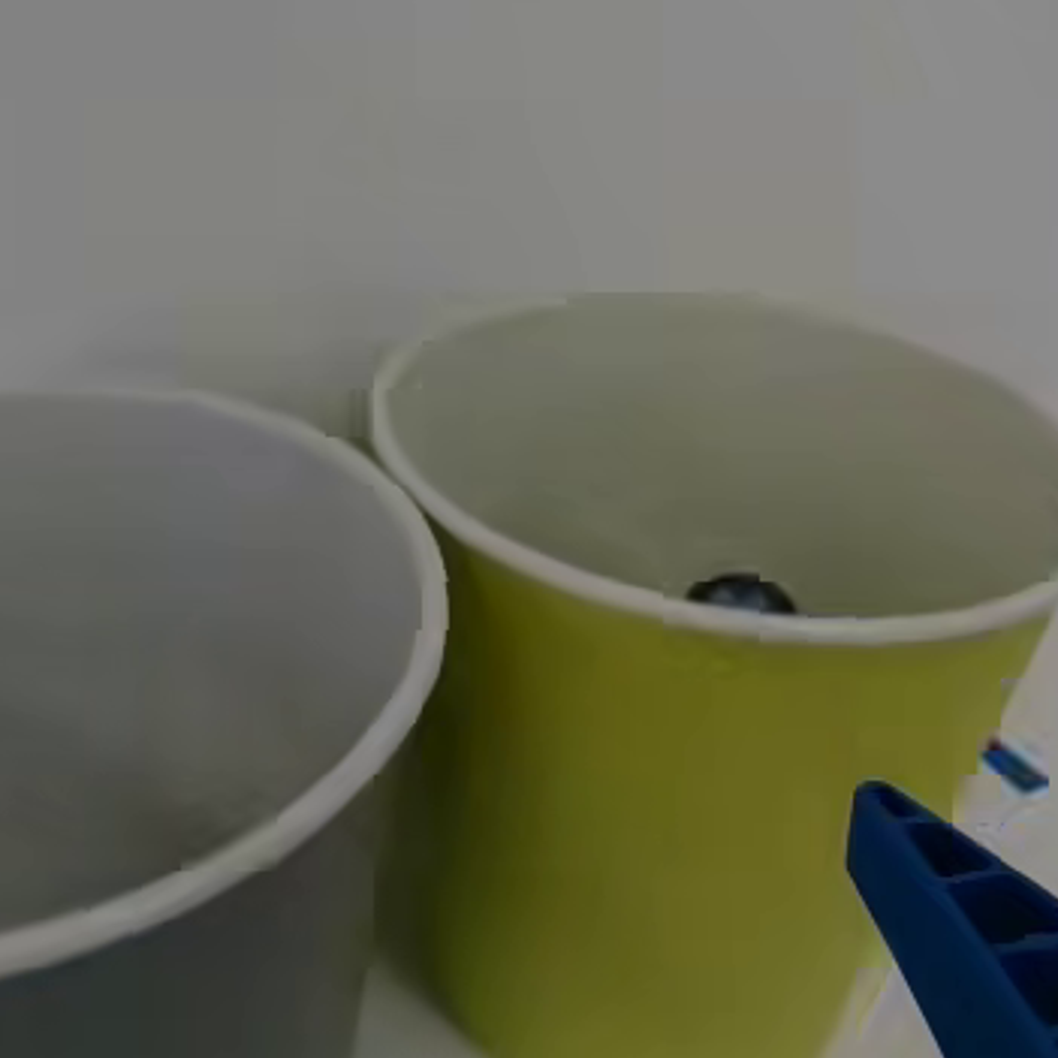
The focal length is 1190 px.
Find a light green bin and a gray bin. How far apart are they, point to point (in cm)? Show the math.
Light green bin: pixel (664, 878), depth ≈ 32.0 cm
Gray bin: pixel (91, 1032), depth ≈ 20.1 cm
Difference in the image plane ≈ 12.3 cm
Depth difference = 32.0 − 20.1 = 11.9 cm
Straight-line distance = √(difference in the image plane² + depth difference²) = √(12.3² + 11.9²) = 17.1 cm
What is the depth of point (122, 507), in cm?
33.7
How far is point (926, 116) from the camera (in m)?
0.489
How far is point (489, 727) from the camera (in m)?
0.325
